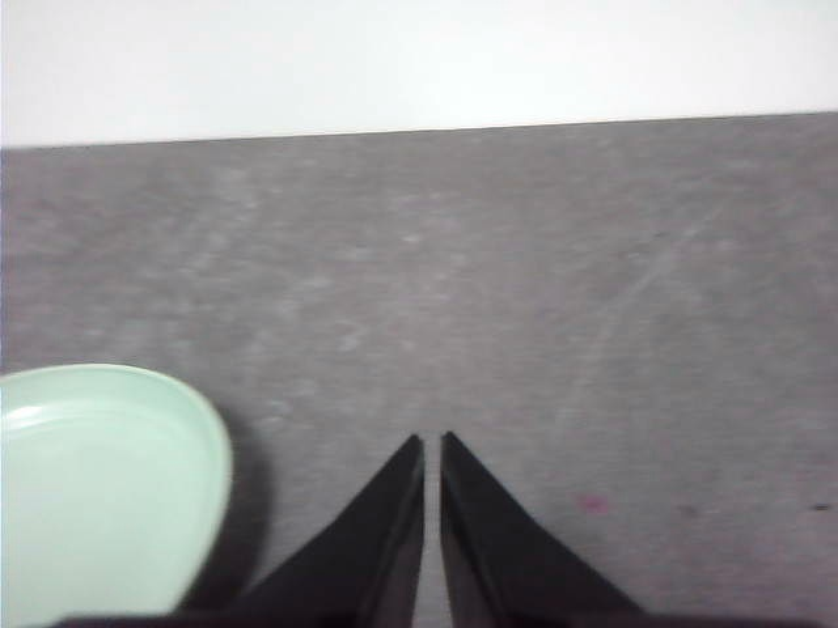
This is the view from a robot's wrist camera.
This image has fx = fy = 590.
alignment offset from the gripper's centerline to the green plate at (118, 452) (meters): 0.150 to the left, then 0.094 down
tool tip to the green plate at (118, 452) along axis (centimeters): 13.8
